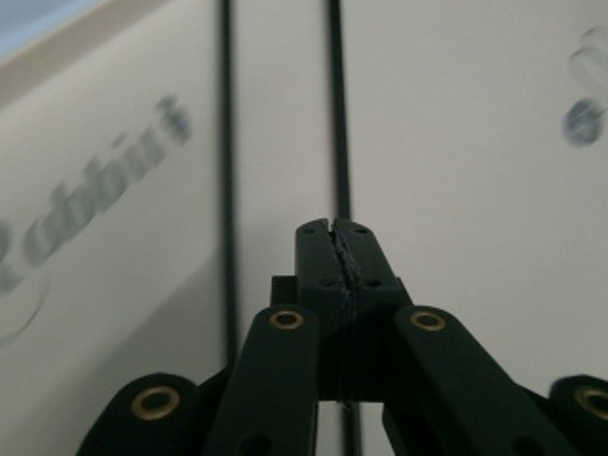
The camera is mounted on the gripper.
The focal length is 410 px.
**Question:** Looking at this photo, is the point at <363, 38> or the point at <557, 331> farther from where the picture was taken?
A: the point at <363, 38>
B: the point at <557, 331>
**Answer:** A

**Question:** Next: the point at <97, 78> or the point at <375, 428>, which is closer to the camera?
A: the point at <375, 428>
B: the point at <97, 78>
**Answer:** A

**Question:** How far apart are the point at <557, 331> and the point at <227, 61> in real space, point to point?
A: 33.8 cm
B: 8.6 cm
C: 17.1 cm
D: 67.0 cm
**Answer:** C

**Question:** Which is nearer to the camera, would you say: the point at <97, 280> or the point at <227, 61>?
A: the point at <227, 61>
B: the point at <97, 280>
**Answer:** B

**Question:** The point at <211, 221> — depth?
A: 6.8 cm
B: 14.5 cm
C: 1.5 cm
D: 3.2 cm
**Answer:** B

